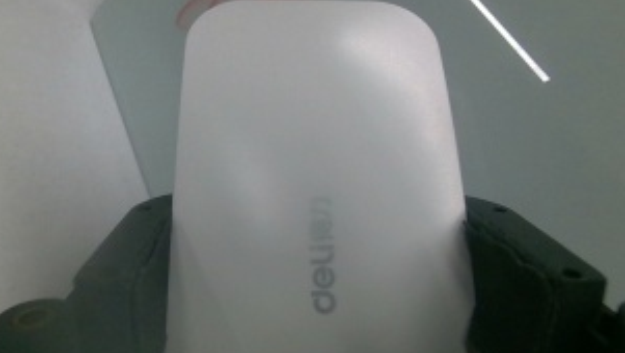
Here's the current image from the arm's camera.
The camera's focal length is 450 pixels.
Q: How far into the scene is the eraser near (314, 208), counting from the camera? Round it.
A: 8 centimetres
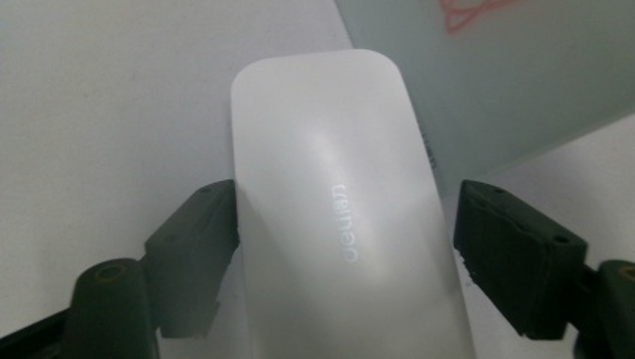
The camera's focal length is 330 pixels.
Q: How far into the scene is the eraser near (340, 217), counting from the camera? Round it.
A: 8 centimetres
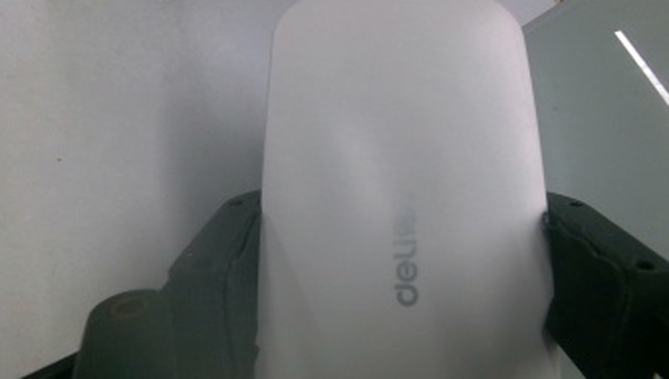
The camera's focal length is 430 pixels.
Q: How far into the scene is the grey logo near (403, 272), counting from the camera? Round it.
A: 7 centimetres
